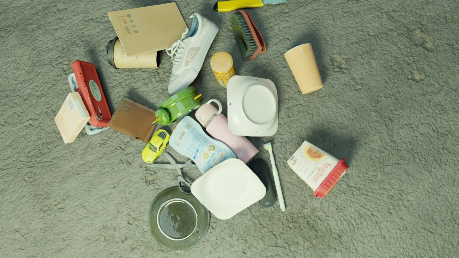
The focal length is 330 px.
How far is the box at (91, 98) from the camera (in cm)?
95.8
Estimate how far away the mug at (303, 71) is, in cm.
90.4
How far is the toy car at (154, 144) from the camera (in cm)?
93.2
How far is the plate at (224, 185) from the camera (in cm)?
87.0
